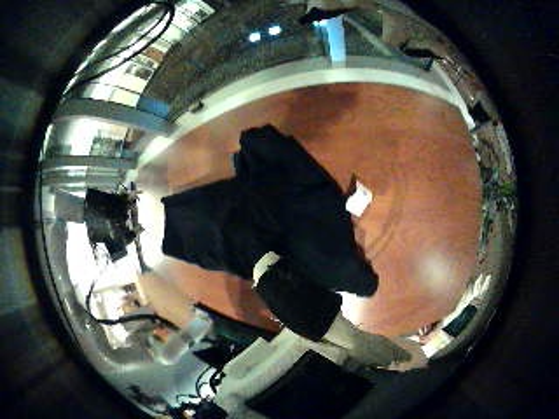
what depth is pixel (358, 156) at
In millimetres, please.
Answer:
201 mm
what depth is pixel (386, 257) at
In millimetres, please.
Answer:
186 mm
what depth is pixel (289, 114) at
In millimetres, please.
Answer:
244 mm
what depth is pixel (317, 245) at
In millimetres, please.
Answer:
191 mm
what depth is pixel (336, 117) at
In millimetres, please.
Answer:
210 mm
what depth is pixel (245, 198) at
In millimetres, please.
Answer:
253 mm
